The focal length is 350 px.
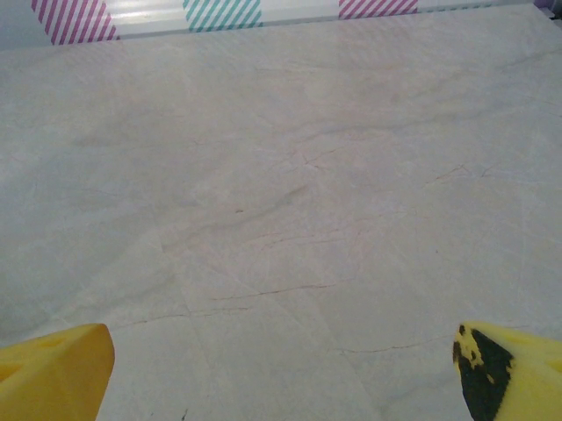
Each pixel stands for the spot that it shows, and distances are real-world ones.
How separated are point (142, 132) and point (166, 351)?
0.181 m

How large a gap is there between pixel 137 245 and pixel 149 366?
73 mm

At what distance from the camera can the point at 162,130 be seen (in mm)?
274

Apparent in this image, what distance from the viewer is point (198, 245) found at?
0.200 meters

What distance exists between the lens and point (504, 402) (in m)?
0.074

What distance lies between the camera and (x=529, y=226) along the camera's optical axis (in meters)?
0.187

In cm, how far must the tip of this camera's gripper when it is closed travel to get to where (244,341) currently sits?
7.6

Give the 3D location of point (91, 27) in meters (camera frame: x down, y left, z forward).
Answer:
(-0.219, 0.220, 0.405)

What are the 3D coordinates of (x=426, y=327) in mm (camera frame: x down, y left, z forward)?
(54, -69, 158)

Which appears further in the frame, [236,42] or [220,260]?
[236,42]

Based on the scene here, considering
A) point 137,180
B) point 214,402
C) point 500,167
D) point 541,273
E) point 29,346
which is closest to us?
point 29,346

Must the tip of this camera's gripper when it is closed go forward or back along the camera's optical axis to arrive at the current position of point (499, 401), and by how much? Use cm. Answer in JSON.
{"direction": "back", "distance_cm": 1.7}

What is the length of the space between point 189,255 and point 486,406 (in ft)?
0.504

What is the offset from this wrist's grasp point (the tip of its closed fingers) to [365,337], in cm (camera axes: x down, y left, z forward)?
(2.3, -3.9, 6.5)

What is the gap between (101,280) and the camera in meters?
0.191

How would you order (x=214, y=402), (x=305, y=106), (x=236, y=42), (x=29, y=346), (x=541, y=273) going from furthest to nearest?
(x=236, y=42)
(x=305, y=106)
(x=541, y=273)
(x=214, y=402)
(x=29, y=346)

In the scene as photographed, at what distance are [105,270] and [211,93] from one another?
0.179 m

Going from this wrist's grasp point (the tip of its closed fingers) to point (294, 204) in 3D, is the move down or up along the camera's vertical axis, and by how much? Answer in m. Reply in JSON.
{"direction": "up", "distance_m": 0.039}

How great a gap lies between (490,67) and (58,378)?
350 millimetres

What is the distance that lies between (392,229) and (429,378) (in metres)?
0.078

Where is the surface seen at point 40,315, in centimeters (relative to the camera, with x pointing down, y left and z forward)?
(5.5, 12.5, 18.0)

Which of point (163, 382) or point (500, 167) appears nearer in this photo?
point (163, 382)

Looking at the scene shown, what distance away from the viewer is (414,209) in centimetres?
20.2

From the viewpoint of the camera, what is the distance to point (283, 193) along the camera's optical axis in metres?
0.219

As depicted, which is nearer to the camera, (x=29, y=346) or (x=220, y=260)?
(x=29, y=346)

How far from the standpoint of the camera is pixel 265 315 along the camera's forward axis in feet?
0.555

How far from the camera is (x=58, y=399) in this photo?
73 mm
